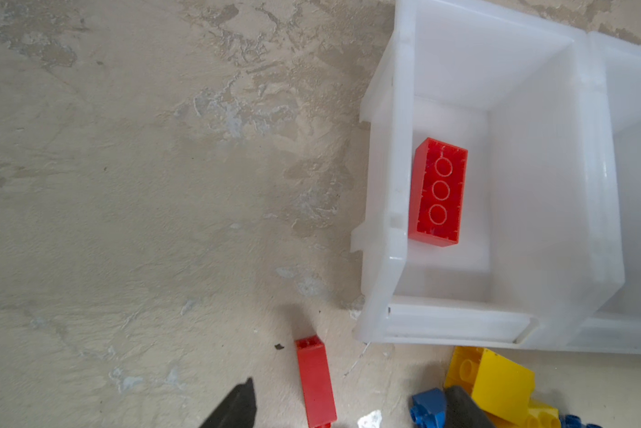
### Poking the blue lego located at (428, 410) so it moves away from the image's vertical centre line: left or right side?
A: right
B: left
B

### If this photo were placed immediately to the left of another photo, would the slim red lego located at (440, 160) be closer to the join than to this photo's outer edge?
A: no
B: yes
B

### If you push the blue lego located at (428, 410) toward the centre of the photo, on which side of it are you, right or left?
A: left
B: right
B

